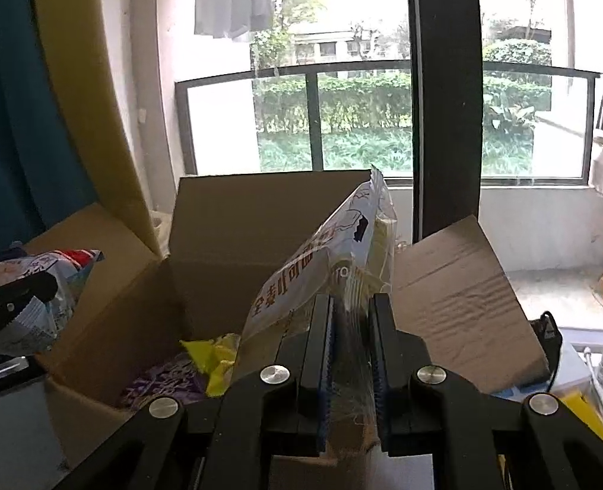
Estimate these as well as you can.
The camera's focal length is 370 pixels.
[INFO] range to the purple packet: 37 cm
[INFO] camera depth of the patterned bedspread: not in the image
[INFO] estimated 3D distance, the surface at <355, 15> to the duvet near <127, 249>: not visible
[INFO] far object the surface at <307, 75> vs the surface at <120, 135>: the surface at <307, 75>
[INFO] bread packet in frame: yep
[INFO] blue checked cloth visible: nope
